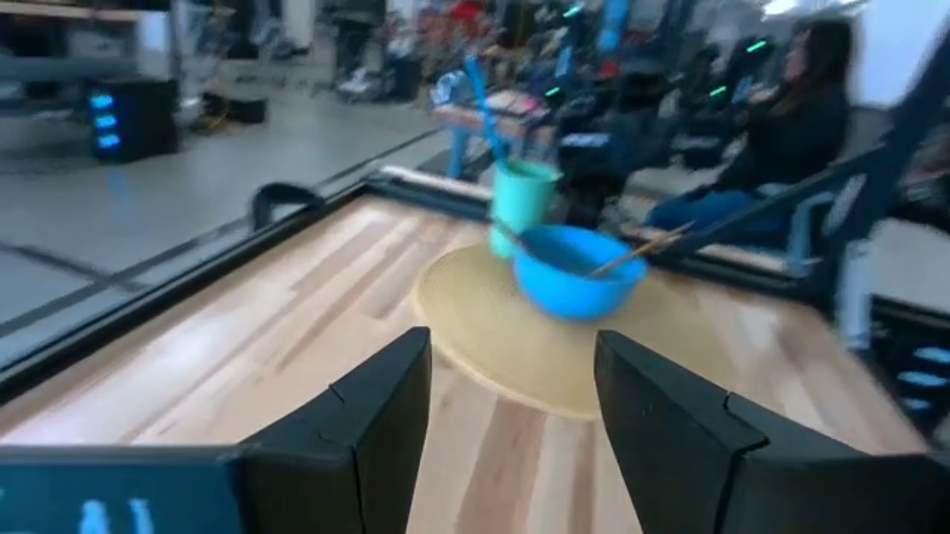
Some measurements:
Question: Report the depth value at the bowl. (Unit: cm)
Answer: 54.9

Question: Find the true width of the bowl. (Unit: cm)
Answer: 14.2

